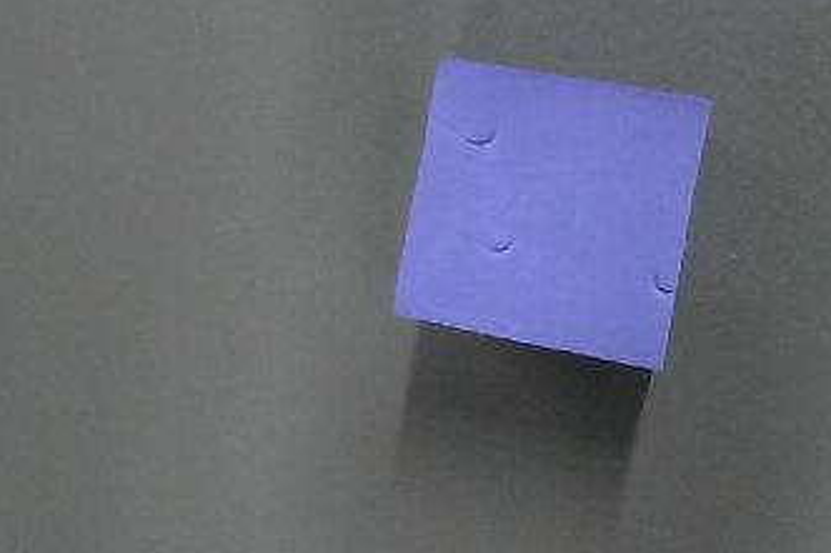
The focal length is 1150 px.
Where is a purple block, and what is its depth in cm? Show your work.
Location: (546, 233)
Endpoints: (416, 184), (684, 235)
Size in pixels = √((684 − 416)² + (235 − 184)²) = 273 px
Real size ≈ 6.0 cm
Depth = focal length × real size ÷ size in pixels = 1150 × 6.0 ÷ 273 = 25.3 cm
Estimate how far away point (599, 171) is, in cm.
25.3
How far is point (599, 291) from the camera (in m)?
0.252
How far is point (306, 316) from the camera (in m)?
0.331
